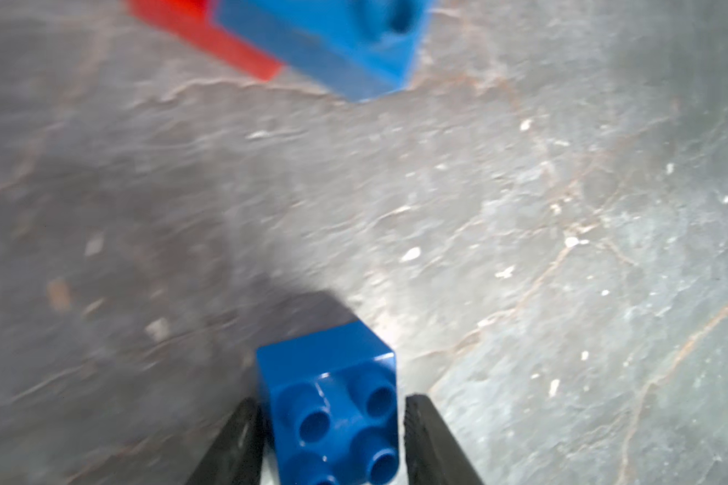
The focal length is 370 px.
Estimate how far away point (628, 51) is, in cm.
13.8
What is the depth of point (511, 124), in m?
0.12
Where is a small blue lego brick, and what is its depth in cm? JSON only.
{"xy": [328, 373], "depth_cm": 8.5}
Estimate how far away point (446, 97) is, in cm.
11.0
